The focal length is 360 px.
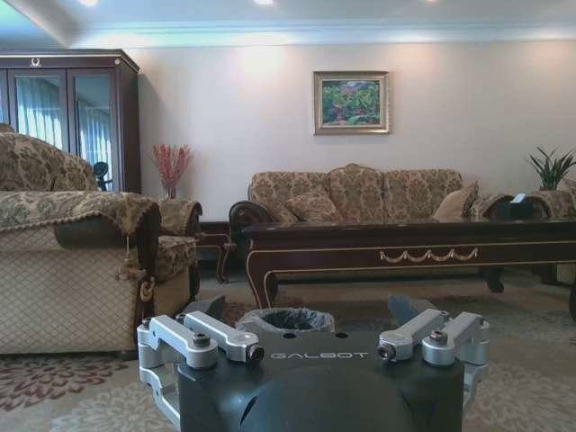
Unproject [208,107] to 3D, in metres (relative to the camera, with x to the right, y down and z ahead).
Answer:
(-0.832, -1.165, 3.618)

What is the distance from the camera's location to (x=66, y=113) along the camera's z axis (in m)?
3.179

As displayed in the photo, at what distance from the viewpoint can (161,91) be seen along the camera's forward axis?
360.2 centimetres

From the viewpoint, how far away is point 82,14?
336.6 centimetres

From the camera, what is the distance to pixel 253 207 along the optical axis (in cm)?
274.3

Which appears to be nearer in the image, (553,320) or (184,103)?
(553,320)

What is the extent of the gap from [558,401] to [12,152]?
88.13 inches

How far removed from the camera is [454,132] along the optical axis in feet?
12.069

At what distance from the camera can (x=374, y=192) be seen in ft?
11.104

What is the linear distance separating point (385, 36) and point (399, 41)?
6.02 inches

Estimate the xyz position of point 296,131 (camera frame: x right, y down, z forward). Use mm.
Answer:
(70, -920, 3644)

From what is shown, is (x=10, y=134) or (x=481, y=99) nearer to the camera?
(x=10, y=134)

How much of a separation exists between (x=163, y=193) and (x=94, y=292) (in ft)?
7.620

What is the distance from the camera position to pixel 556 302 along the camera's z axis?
207.7 centimetres

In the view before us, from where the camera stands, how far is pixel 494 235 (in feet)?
5.287

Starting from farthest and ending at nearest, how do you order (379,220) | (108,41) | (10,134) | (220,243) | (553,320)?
(108,41) > (379,220) > (220,243) > (553,320) > (10,134)

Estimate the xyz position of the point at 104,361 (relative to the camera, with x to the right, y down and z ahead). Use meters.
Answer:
(-0.734, 0.556, 1.399)

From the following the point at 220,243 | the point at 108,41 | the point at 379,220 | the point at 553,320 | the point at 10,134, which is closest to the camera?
the point at 10,134

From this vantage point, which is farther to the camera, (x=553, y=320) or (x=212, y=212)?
(x=212, y=212)

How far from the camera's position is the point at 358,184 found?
338.8 centimetres

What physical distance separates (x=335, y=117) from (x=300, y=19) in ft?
3.401

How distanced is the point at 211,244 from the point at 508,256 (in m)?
2.030

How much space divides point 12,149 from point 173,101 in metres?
2.249
